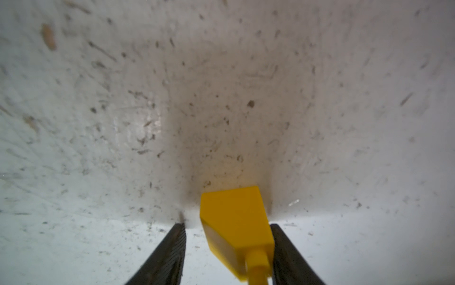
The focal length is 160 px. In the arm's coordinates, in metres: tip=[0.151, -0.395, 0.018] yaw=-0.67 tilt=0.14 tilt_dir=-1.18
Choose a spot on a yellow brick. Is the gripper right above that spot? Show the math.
Yellow brick: pixel (234, 217)
Where the gripper would land: (226, 232)
Gap right in the picture ~ 0.002 m
Gap up in the picture ~ 0.027 m
Picture right, in the arm's axes = (cos(yaw), sin(yaw)) = (cos(-0.67), sin(-0.67)) = (0.784, -0.621)
Picture up, in the arm's axes = (-sin(yaw), cos(yaw)) = (0.621, 0.784)
Move = gap right * picture right + gap up * picture up = 0.002 * (0.784, -0.621) + 0.027 * (0.621, 0.784) = (0.018, 0.020) m
Target = tip + move = (0.151, -0.395) + (0.018, 0.020) = (0.169, -0.375) m
Distance to move = sqrt(0.018**2 + 0.020**2) = 0.027 m
Lined up (within 0.02 m)? 0.027 >= 0.02, so no
